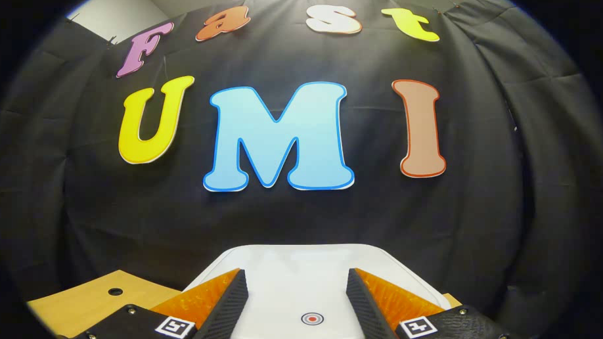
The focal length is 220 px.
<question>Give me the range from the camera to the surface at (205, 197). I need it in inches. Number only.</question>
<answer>18.7</answer>
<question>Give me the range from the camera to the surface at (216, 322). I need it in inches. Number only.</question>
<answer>2.8</answer>
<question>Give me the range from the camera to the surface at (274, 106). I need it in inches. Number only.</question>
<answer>19.1</answer>
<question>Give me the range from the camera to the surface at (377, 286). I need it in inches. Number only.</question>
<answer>4.4</answer>
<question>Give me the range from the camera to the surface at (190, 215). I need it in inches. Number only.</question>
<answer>18.7</answer>
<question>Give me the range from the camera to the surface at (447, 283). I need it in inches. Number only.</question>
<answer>17.8</answer>
